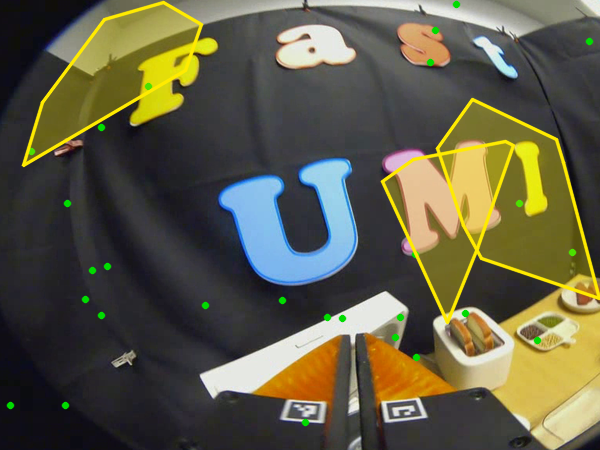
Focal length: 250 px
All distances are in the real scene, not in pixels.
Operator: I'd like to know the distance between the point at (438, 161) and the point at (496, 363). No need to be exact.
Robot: 0.57 m
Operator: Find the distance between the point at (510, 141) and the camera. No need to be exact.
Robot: 0.56 m
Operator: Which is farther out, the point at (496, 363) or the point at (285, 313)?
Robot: The point at (285, 313)
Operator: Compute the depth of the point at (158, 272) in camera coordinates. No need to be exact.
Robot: 0.59 m
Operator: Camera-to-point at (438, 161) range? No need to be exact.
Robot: 0.57 m
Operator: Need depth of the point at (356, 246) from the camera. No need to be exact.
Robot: 0.59 m
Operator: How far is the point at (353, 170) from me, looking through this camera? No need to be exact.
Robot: 0.58 m
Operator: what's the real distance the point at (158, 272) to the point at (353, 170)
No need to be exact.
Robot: 0.59 m
